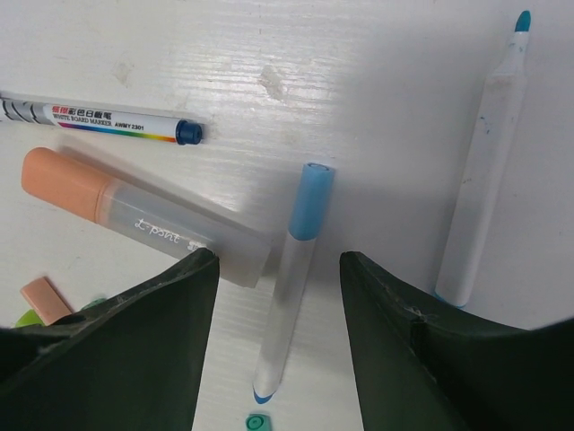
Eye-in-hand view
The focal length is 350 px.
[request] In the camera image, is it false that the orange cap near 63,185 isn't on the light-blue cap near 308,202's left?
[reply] Yes
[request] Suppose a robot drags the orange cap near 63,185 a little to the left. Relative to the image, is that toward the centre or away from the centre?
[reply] Away from the centre
